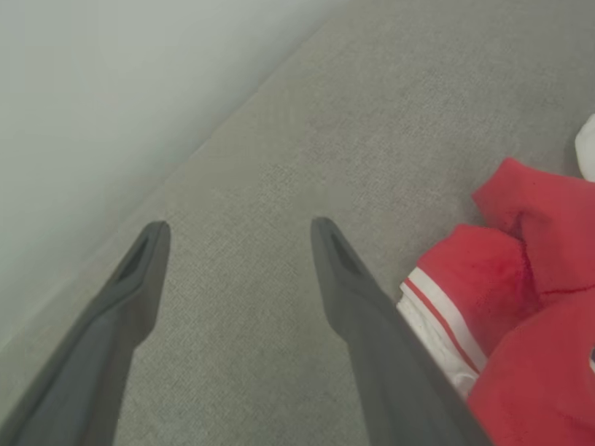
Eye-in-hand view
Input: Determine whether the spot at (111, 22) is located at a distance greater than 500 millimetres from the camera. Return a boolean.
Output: False
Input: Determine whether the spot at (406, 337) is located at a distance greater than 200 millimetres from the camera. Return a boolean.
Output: False
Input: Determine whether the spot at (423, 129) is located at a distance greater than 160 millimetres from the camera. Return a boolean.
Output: True
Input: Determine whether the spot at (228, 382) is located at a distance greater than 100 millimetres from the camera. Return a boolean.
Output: True
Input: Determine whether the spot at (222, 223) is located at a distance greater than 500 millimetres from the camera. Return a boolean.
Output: False
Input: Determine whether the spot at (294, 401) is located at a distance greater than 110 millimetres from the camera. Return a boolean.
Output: True
